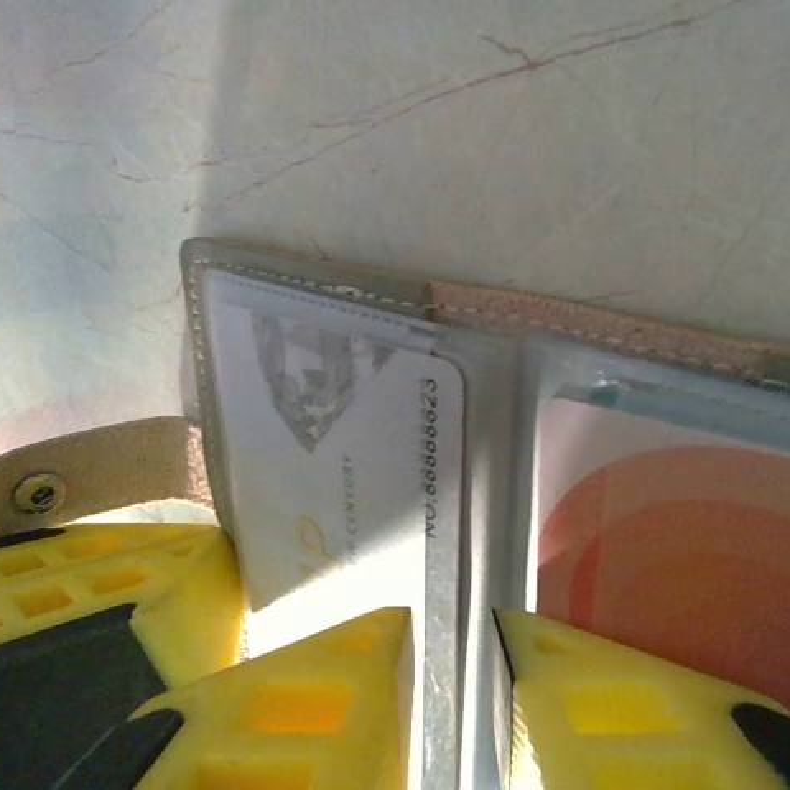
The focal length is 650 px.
Which way should the end effector shift to line up with the reddish-pink card seen at 746,578, left or right? Format: JSON
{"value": "right"}
What left-right shift would put the TCP in line with the whitish card seen at 338,446? Report lengths in mm. Format: JSON Count right as positive.
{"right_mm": -19}
Lateral shift needed to align the end effector with the grey card holder seen at 484,428? Report lengths in mm. Format: JSON Positive means right.
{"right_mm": 4}
In this wrist-cam shot, should you move up or down to point straight at the reddish-pink card seen at 746,578? Format: JSON
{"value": "up"}
Depth estimate for the reddish-pink card seen at 746,578, please. Report lengths in mm. Format: JSON
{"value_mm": 74}
What's the forward offset of the whitish card seen at 338,446 from the fingertips along the tool axis? Report lengths in mm. Format: JSON
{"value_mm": 23}
